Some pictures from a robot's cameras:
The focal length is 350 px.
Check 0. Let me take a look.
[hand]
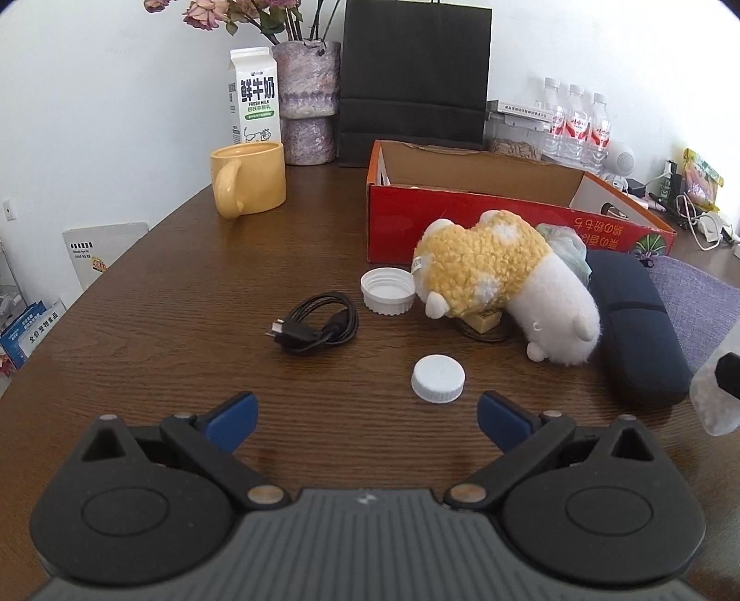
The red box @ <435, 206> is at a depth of 26.2 cm.
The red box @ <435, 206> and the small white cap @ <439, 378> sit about 14.3 cm from each other.
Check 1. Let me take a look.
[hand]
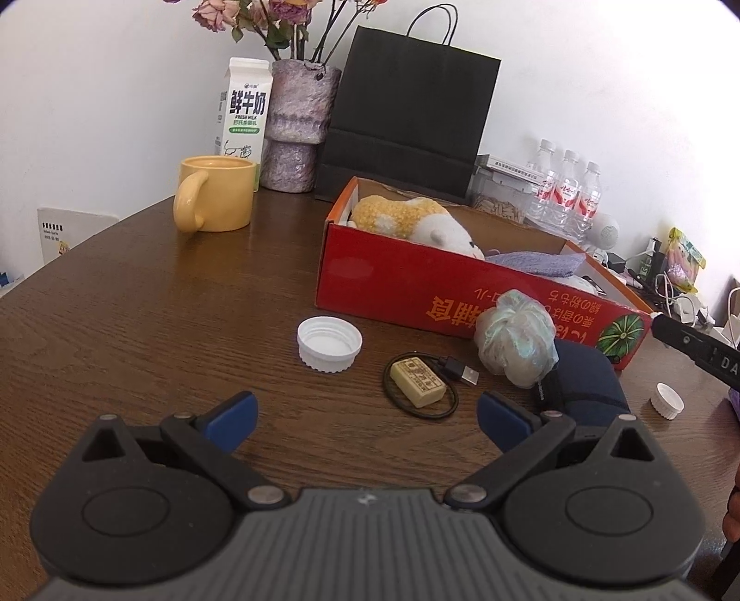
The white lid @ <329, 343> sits 21.4 cm from the camera.
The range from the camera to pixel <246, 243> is 35.5 cm.
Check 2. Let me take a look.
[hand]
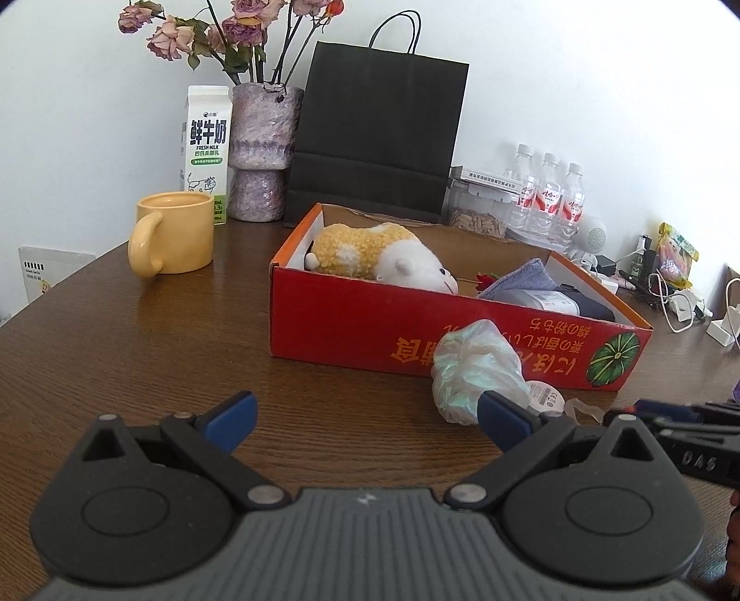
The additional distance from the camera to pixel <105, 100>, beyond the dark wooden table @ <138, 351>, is 30.1 cm.
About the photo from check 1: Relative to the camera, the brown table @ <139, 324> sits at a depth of 20.5 cm.
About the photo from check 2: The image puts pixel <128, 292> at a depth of 28.9 cm.
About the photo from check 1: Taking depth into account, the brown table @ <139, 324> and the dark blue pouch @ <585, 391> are 30.6 cm apart.
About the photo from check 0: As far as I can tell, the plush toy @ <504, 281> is 20.2 cm from the camera.
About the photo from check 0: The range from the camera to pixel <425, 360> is 19.5 cm.
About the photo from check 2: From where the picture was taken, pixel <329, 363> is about 24.6 cm away.
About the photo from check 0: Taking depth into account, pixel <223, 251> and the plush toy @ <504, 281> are 26.1 cm apart.
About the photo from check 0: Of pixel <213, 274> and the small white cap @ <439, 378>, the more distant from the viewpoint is pixel <213, 274>.
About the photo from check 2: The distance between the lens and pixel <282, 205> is 58.4 cm.
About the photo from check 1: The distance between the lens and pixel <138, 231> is 33.0 cm.
